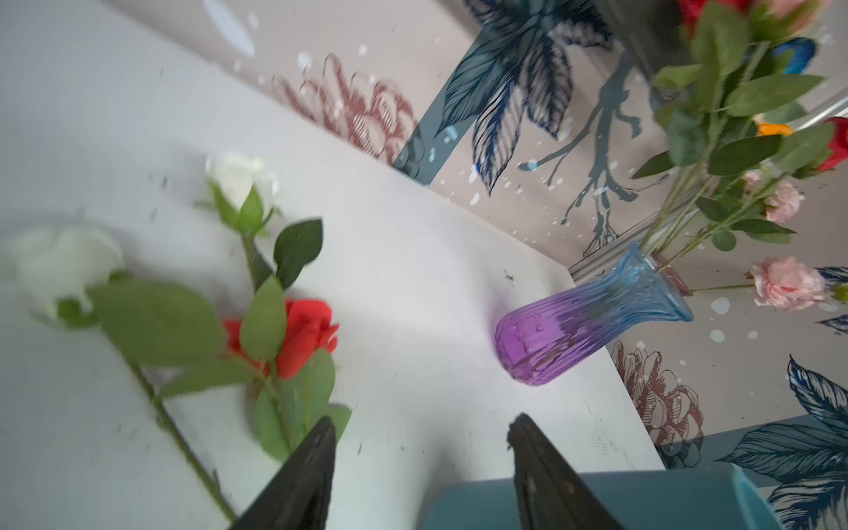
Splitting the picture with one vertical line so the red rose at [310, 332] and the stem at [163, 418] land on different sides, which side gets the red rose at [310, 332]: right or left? Right
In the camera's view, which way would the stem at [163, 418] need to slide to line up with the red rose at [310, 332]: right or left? Right
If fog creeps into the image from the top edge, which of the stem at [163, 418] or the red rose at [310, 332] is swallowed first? The red rose
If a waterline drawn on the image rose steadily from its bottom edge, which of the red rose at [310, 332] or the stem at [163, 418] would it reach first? The stem
